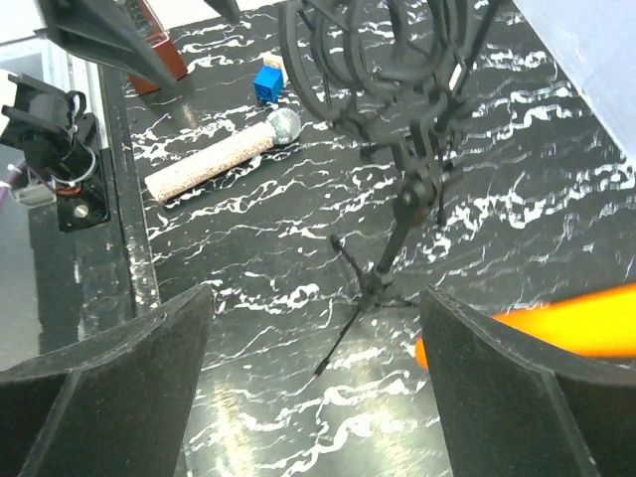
**Locate the orange microphone at (592, 325) first; is the glittery microphone at (281, 128) on its left or right side in the image?**
left

**Suppose the orange microphone at (592, 325) doesn't move. Would the glittery microphone at (281, 128) have to travel farther from the camera or closer to the camera to reach it?**
closer

**In the image, to move the orange microphone at (592, 325) to the glittery microphone at (281, 128), is the direction down or up?**
up

